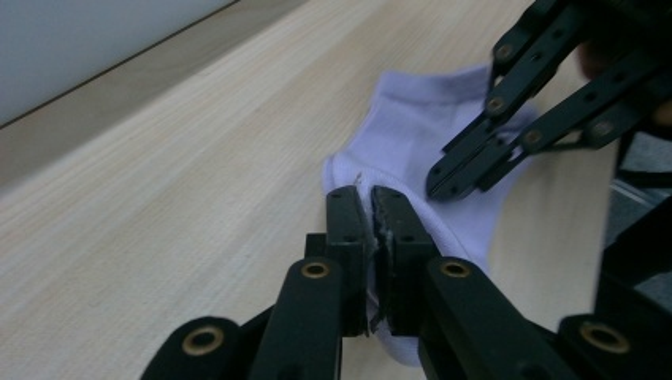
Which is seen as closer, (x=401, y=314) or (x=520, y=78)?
(x=401, y=314)

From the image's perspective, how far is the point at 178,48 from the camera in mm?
197

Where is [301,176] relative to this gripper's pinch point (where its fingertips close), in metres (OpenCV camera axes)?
(-0.026, -0.014, 0.054)

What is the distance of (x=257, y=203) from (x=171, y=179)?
1.55 inches

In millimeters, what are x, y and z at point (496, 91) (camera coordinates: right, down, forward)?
(67, -42, 144)

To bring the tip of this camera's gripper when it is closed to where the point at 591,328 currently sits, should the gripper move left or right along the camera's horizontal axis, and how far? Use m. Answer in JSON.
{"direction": "right", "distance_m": 0.031}

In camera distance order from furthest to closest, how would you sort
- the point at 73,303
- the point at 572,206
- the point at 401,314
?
the point at 572,206 > the point at 73,303 > the point at 401,314

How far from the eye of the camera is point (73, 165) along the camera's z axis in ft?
0.485

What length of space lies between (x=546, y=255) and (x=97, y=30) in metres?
0.238

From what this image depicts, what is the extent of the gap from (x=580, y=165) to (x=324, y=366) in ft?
0.737

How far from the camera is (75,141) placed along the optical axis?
0.504 ft

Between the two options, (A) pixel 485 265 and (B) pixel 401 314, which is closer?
(B) pixel 401 314

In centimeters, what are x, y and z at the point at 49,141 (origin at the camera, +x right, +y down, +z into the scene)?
(-12.7, -2.2, 15.1)

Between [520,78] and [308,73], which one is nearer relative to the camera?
[520,78]

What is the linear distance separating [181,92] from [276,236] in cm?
9.6

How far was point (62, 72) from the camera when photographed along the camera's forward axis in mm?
153

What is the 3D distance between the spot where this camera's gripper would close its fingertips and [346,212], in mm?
21

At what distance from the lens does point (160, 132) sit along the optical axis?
16.5 centimetres

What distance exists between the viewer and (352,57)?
0.223 m

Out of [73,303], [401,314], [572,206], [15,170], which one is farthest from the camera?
[572,206]

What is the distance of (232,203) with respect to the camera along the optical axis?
6.03 inches

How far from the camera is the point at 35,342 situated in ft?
0.372

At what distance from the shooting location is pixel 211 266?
137mm

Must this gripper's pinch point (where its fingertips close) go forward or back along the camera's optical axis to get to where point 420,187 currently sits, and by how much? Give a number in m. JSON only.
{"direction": "forward", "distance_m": 0.058}

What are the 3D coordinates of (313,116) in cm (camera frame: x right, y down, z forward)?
(-1.3, -4.1, 18.9)

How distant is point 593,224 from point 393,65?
14.9 centimetres

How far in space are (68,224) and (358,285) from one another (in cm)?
12.4
